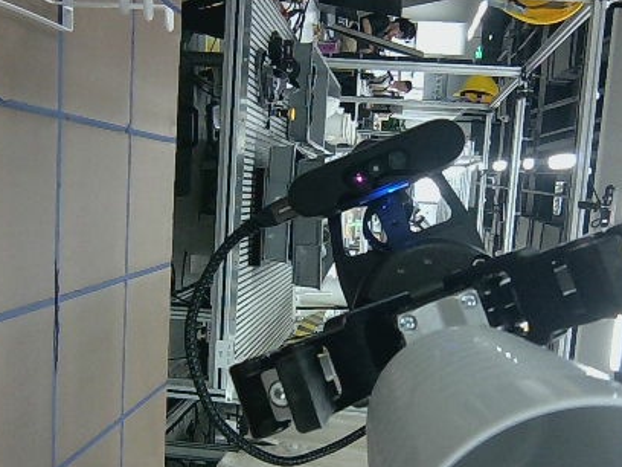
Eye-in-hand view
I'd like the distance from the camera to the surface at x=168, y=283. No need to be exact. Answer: 55 inches
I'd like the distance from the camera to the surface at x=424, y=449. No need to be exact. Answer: 6 inches
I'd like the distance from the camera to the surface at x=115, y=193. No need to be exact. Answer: 44 inches
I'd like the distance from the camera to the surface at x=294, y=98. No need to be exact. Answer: 92 inches
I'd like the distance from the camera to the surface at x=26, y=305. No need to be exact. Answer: 34 inches
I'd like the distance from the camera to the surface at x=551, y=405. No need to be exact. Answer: 5 inches
